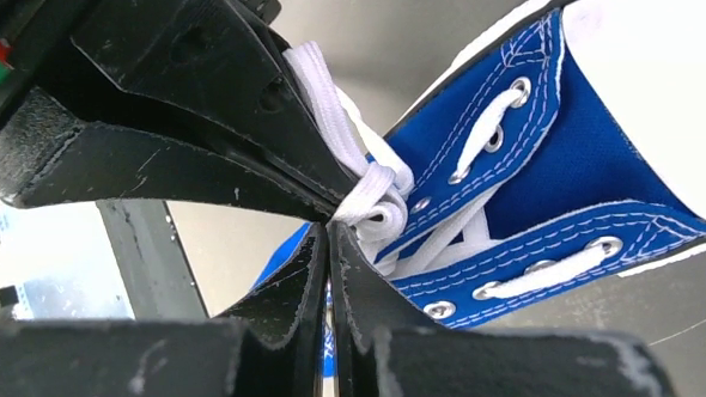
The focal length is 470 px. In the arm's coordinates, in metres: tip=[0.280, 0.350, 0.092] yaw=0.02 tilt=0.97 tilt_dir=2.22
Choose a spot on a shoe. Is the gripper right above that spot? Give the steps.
Shoe: at (554, 165)
Spot straight below the gripper: (443, 197)
Gap right in the picture ≈ 0.056 m
Gap up in the picture ≈ 0.024 m
Picture right, in the arm's axes = (cos(yaw), sin(yaw)) = (cos(0.02), sin(0.02)) = (1.000, 0.020)
Picture up, in the arm's axes = (-sin(yaw), cos(yaw)) = (-0.020, 1.000)
Move = gap right * picture right + gap up * picture up = 0.056 * (1.000, 0.020) + 0.024 * (-0.020, 1.000) = (0.056, 0.025) m
New position = tip + move = (0.280, 0.350) + (0.056, 0.025) = (0.336, 0.375) m
Distance to move = sqrt(0.056^2 + 0.025^2) = 0.061 m
Lined up (within 0.02 m)? 0.061 >= 0.02, so no
